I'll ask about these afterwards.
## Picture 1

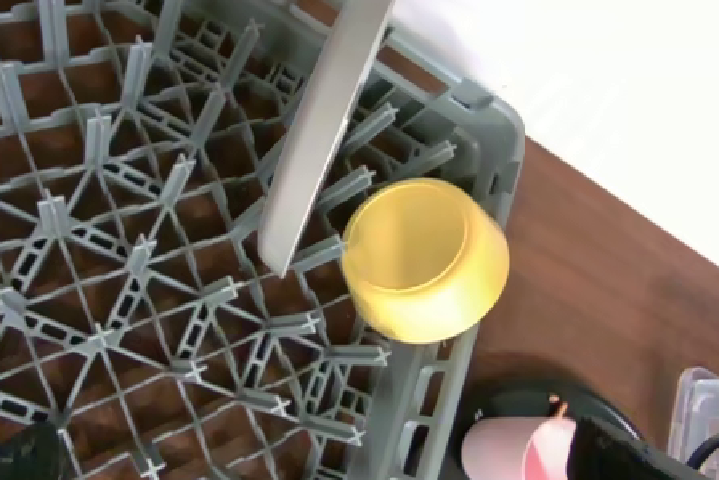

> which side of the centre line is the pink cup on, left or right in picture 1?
right
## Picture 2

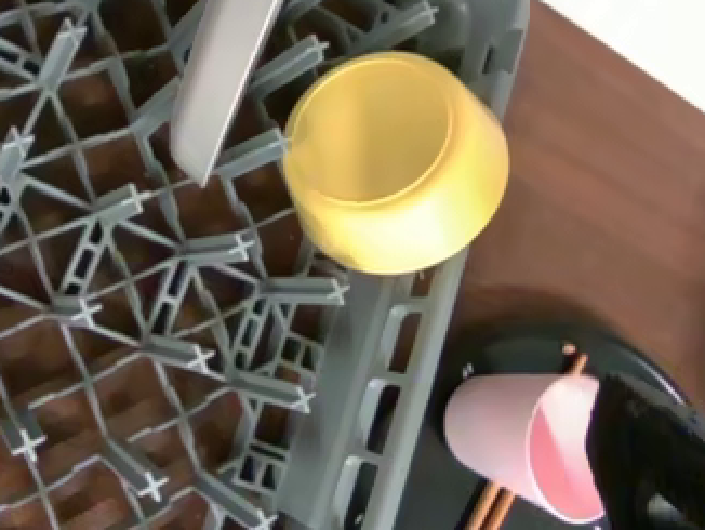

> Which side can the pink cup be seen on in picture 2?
right
